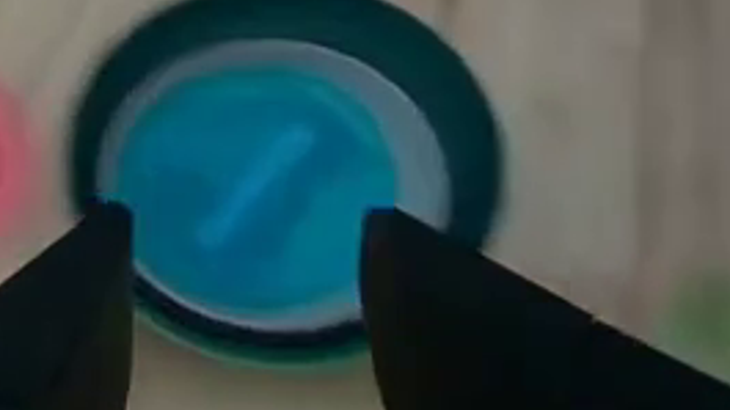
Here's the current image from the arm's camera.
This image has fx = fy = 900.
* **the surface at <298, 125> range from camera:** 21 inches.
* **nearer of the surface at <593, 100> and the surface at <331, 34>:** The surface at <331, 34>.
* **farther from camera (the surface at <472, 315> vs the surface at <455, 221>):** The surface at <455, 221>.
